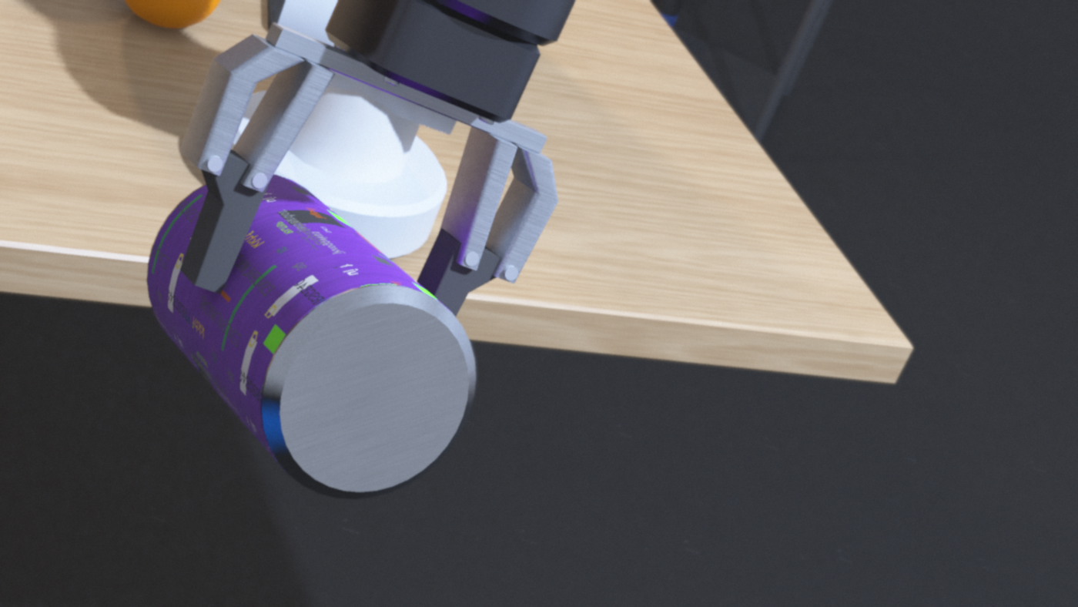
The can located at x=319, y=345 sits 0.68 m from the camera.
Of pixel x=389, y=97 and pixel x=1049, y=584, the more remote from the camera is pixel x=1049, y=584.
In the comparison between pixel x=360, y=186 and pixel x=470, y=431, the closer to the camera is pixel x=360, y=186.
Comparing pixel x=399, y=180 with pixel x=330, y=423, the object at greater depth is pixel x=399, y=180.
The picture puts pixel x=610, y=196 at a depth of 1.45 m.
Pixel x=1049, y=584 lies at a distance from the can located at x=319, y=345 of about 1.93 m.
